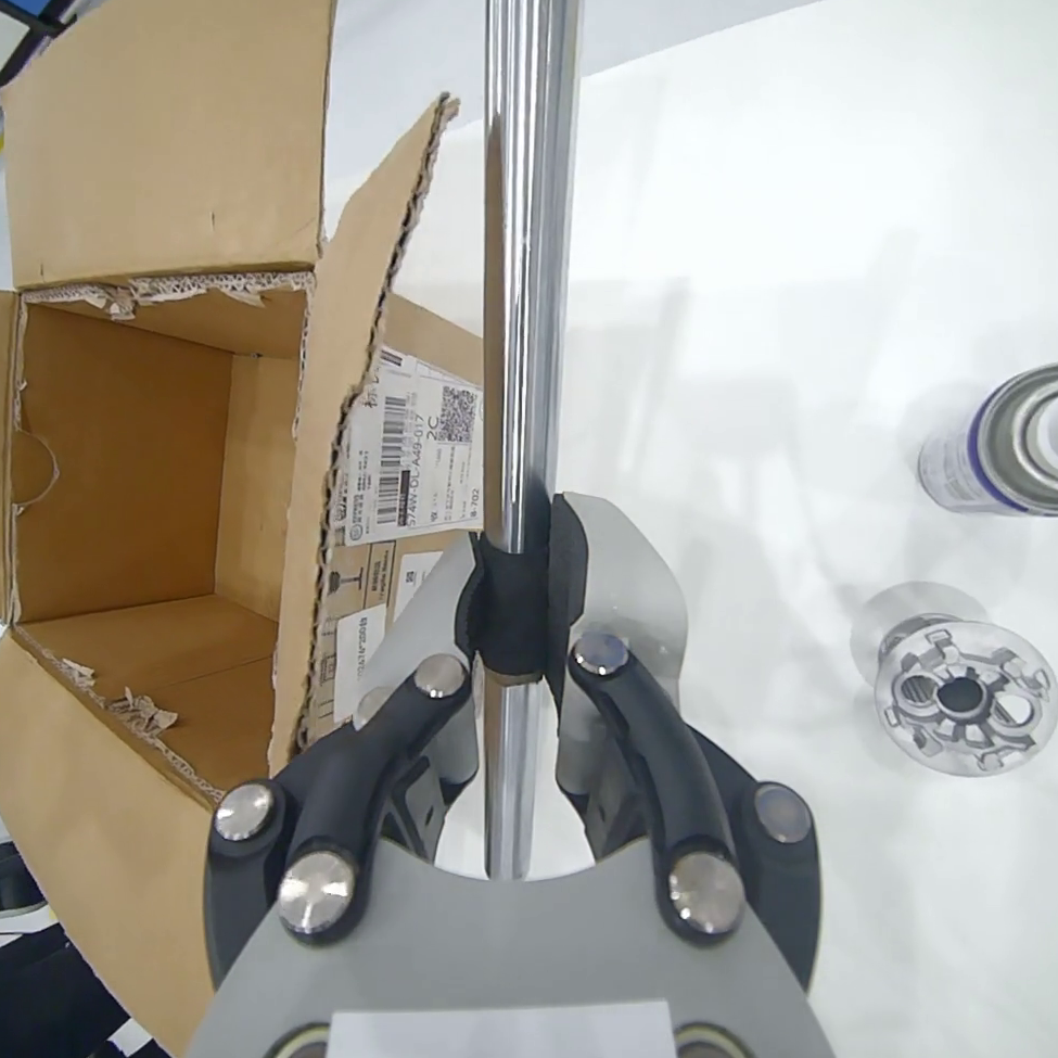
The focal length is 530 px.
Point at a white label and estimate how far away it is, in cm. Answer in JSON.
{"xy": [588, 1042], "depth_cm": 5.1}
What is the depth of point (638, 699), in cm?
7.6
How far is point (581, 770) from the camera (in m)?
0.086
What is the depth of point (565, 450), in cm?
31.8
